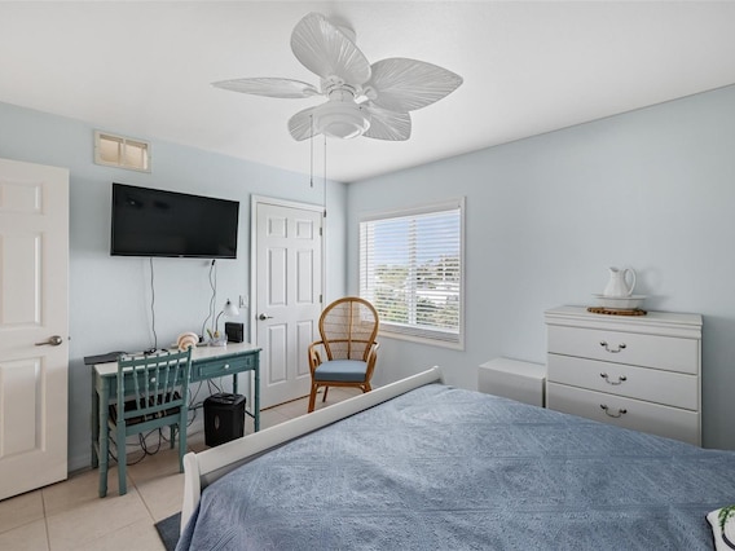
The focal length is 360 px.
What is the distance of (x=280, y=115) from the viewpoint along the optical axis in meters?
2.57

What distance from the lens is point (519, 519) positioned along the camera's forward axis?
1.04 meters

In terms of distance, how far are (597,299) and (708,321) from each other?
1.98 feet

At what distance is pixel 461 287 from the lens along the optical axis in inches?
131

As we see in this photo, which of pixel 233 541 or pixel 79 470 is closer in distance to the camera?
pixel 233 541

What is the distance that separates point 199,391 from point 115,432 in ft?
2.91

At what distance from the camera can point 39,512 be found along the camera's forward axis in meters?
2.20

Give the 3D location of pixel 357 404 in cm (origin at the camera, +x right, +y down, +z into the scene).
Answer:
(-5, 69, 191)

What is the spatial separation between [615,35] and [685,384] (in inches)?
72.7

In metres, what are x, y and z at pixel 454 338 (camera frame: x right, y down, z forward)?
(0.86, 0.61, 3.44)

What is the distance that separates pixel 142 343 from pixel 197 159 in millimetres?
1644

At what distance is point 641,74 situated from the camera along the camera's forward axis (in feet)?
6.32

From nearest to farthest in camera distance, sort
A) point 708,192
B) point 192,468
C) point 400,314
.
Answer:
1. point 192,468
2. point 708,192
3. point 400,314

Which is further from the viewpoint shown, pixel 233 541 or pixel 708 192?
pixel 708 192

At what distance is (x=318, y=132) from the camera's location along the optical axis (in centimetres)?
176

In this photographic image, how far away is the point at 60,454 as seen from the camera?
2.50 meters

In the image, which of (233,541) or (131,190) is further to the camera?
(131,190)

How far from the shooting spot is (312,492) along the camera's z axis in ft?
3.87

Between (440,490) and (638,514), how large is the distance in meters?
0.59

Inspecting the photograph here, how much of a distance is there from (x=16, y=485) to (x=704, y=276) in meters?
4.48

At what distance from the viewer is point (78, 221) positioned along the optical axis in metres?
2.71

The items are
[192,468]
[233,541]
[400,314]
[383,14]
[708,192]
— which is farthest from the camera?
[400,314]

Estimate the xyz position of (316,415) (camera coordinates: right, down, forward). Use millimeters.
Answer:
(-240, 672, 1718)
